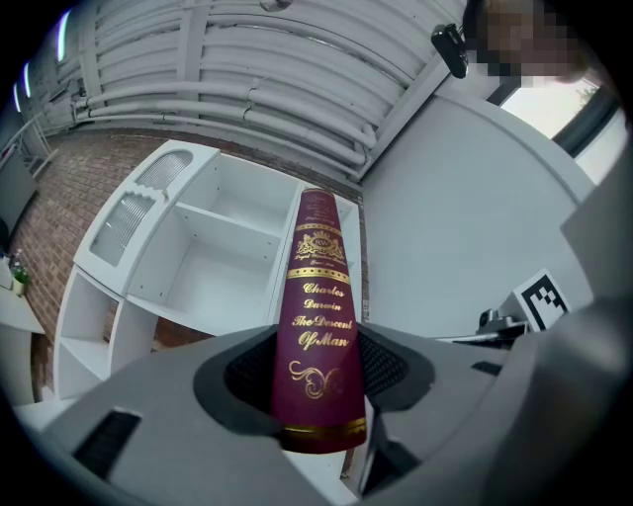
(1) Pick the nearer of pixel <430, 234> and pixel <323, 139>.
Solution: pixel <430, 234>
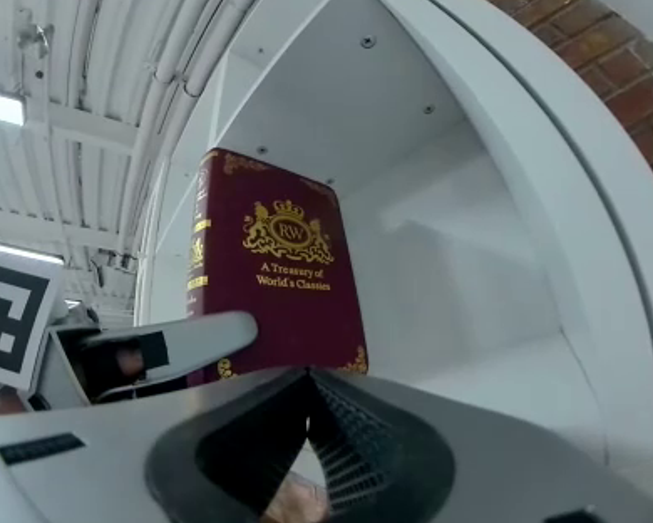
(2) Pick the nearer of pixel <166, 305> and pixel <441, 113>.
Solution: pixel <441, 113>
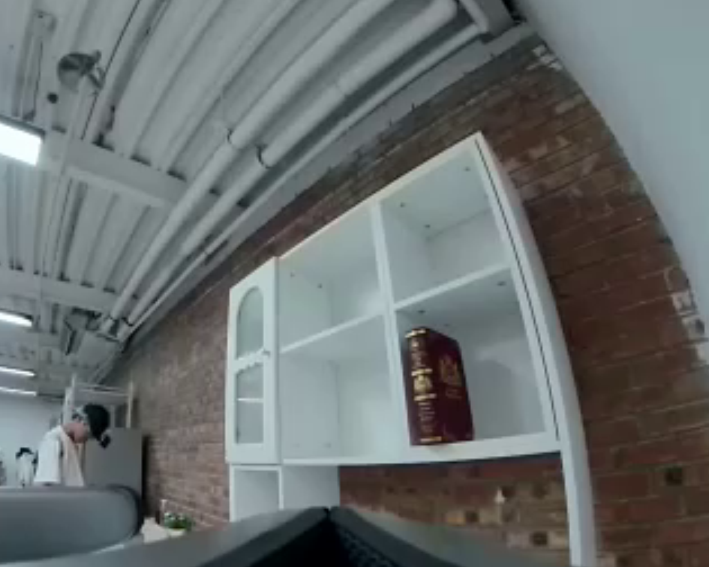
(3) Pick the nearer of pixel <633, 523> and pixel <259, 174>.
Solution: pixel <633, 523>
